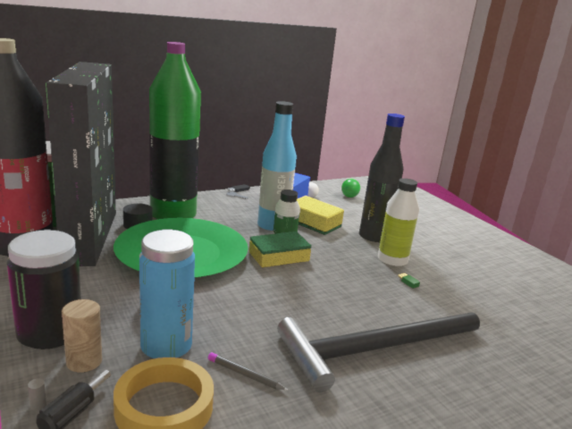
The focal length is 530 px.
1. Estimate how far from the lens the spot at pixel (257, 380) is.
59.3 cm
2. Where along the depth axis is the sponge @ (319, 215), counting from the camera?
97.4 cm
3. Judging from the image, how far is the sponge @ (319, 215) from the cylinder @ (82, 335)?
51.3 cm
